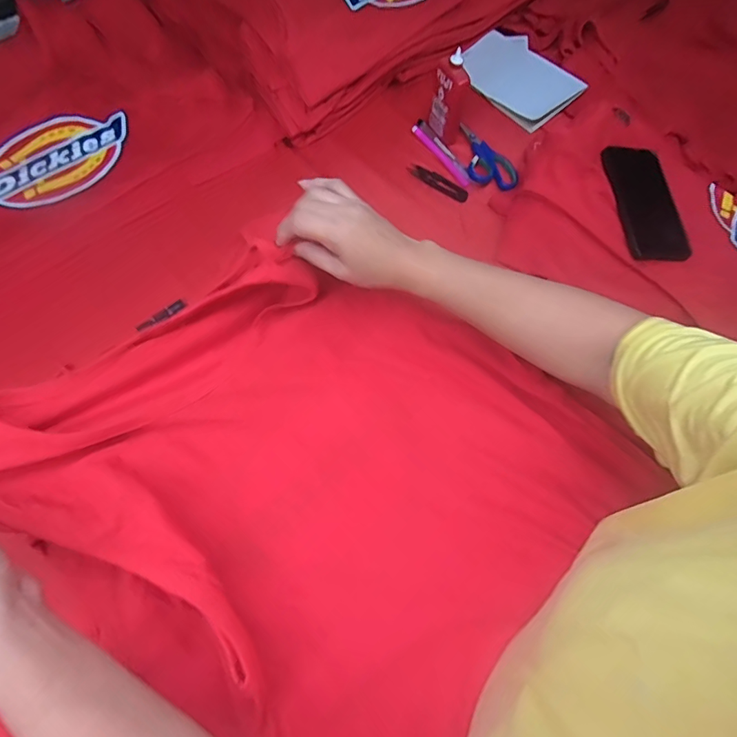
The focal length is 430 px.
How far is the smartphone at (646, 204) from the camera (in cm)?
54.1
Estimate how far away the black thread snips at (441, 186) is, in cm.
61.5
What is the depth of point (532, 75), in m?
0.681
